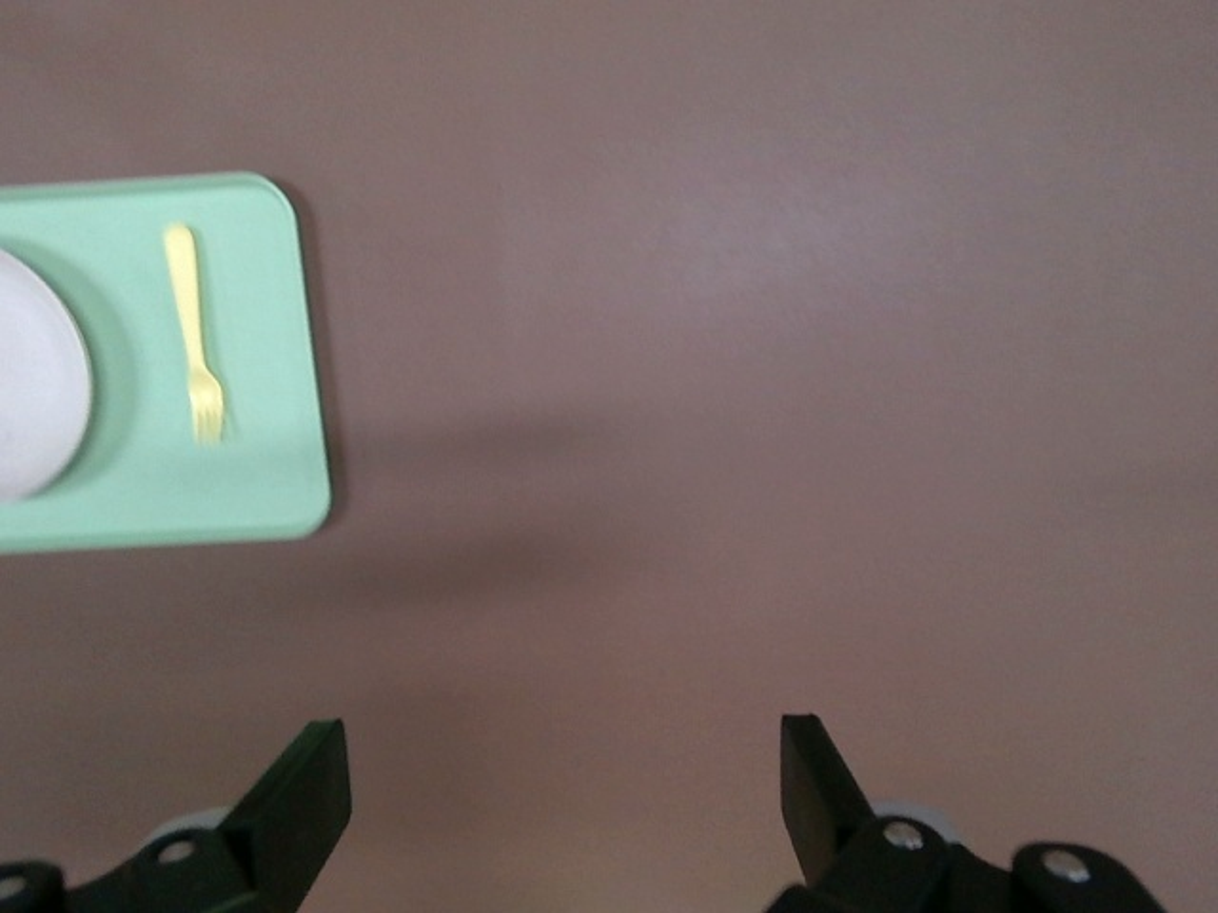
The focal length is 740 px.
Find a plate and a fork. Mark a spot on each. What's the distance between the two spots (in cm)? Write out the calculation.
Plate: pixel (44, 360), depth ≈ 54.5 cm
Fork: pixel (204, 390), depth ≈ 54.8 cm
Offset in the image plane ≈ 12.1 cm
Depth offset = 54.8 - 54.5 = 0.3 cm
Distance = sqrt(offset in the image plane^2 + depth offset^2) = sqrt(12.1^2 + 0.3^2) = 12.1 cm
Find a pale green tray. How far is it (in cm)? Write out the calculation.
Location: (141, 485)
Edges: (147, 182), (166, 543)
Apparent size = sqrt((166 - 147)^2 + (543 - 182)^2) = 361 px
True size ≈ 27.0 cm
Distance from the camera = focal length * true size / apparent size = 740 * 27.0 / 361 = 55.3 cm
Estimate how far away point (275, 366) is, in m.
0.545
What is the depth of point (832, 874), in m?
0.096
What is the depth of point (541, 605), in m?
0.580
